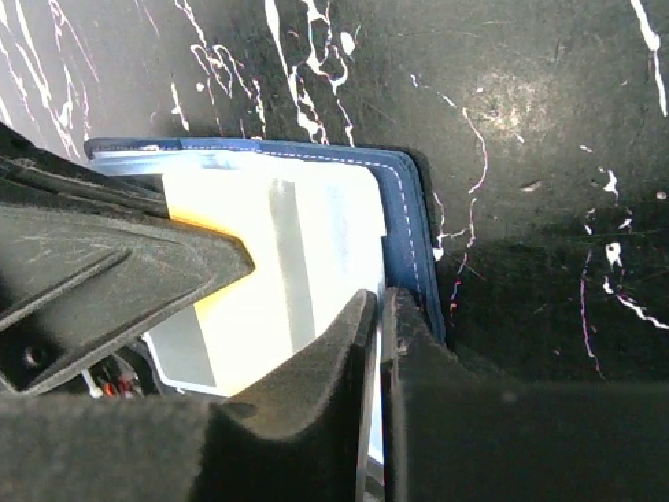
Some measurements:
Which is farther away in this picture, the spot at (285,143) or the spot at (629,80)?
The spot at (285,143).
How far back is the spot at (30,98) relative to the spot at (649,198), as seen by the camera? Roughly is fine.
9 in.
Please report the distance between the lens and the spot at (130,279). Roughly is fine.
7 in.
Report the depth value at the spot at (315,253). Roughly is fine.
7 in.
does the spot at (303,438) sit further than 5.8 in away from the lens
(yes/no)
No.
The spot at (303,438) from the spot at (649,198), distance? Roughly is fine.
3 in.
